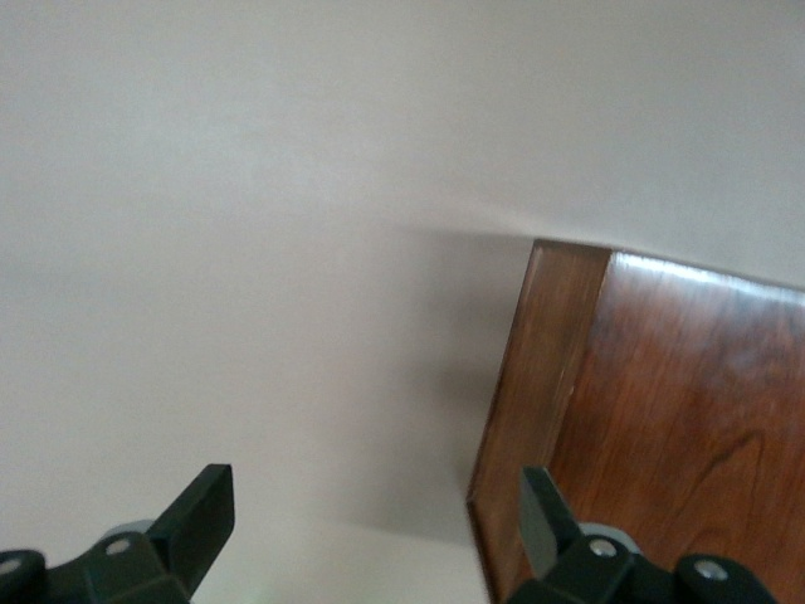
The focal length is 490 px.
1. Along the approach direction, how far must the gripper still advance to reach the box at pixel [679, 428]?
Around 21.7 centimeters to go.
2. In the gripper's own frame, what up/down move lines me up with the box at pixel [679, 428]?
Go 5.3 centimeters down.
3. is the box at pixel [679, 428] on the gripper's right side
Yes
